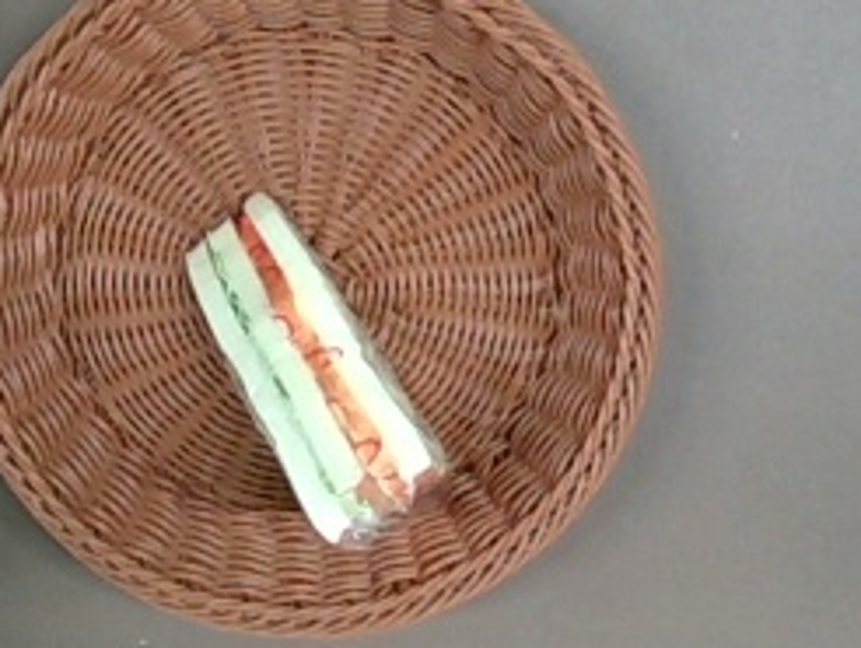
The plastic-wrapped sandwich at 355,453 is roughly 5 centimeters across.
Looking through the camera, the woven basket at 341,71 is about 57 centimeters away.
